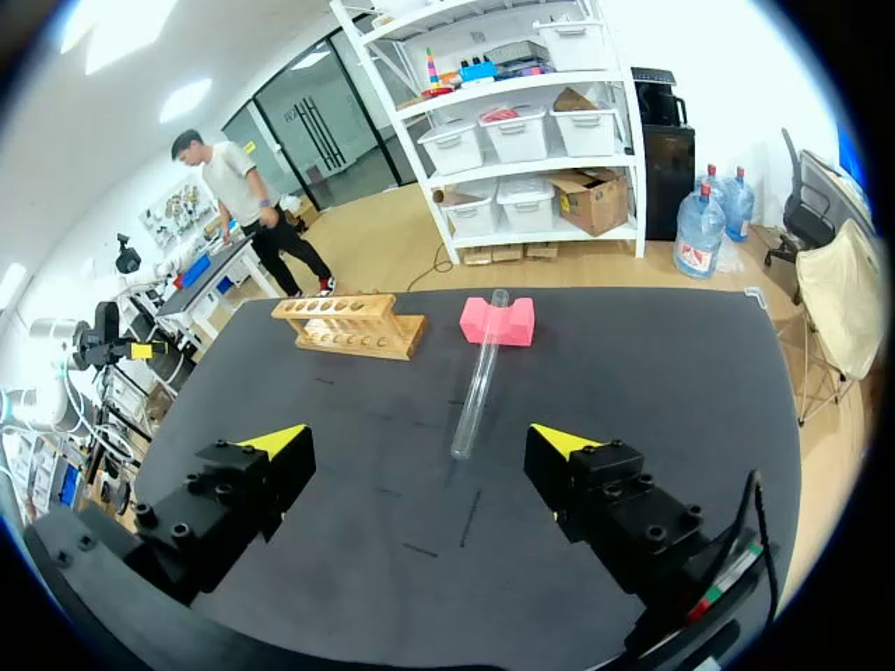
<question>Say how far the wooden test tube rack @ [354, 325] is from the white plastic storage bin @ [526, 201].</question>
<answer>50.4 inches</answer>
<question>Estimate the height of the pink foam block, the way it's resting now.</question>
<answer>1.6 inches</answer>
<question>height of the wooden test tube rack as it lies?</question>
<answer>3.4 inches</answer>
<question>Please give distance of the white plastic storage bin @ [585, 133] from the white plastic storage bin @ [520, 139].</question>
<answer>11.9 inches</answer>
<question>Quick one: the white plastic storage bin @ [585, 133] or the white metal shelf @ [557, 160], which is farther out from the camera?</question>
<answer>The white metal shelf</answer>
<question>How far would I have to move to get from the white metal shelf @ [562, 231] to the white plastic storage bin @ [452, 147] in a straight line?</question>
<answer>28.4 inches</answer>
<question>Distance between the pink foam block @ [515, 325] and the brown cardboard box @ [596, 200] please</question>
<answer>49.6 inches</answer>
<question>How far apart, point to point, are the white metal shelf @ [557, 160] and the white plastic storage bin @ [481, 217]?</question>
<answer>21.8 inches</answer>
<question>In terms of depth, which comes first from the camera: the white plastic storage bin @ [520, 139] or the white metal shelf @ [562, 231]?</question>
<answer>The white plastic storage bin</answer>
